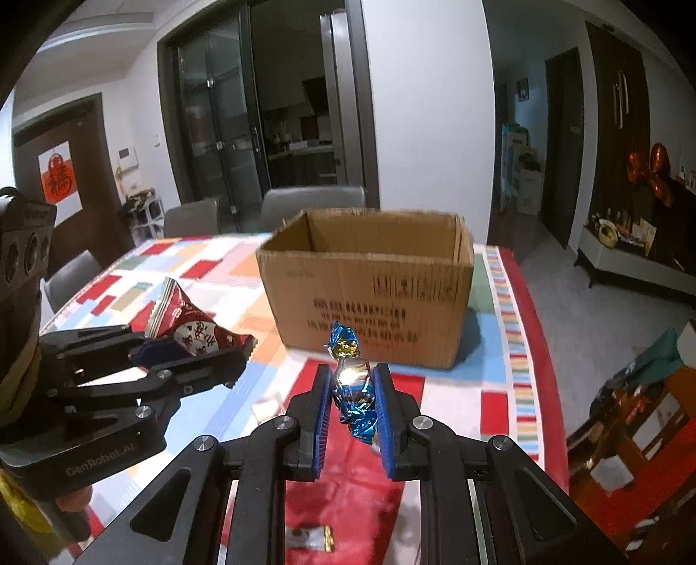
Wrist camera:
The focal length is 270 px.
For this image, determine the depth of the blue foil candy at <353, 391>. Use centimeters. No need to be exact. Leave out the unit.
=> 11
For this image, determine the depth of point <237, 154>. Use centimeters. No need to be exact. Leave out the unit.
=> 149
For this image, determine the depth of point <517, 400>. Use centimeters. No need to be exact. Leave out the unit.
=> 26
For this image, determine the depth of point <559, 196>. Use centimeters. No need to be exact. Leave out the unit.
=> 208
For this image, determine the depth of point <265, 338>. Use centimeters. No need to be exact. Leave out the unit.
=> 39
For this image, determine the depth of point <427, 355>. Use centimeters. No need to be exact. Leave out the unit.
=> 30
